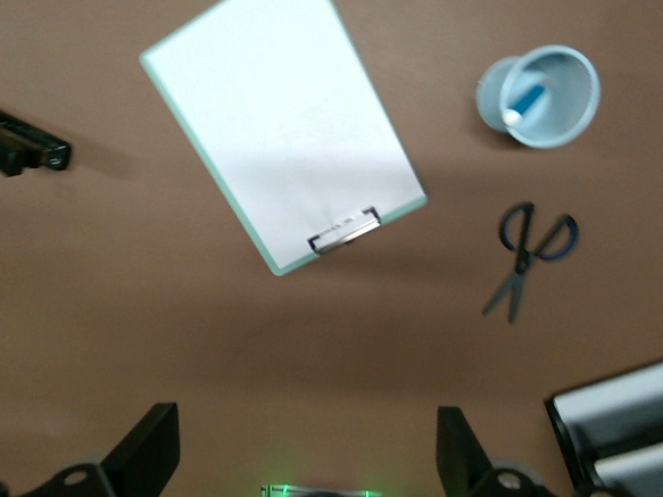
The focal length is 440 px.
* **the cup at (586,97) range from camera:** 41.8 cm
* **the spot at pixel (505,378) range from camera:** 61.6 cm
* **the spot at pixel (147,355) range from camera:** 64.2 cm
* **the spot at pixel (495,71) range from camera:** 47.0 cm
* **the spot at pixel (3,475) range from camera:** 73.2 cm
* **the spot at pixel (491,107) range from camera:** 45.2 cm
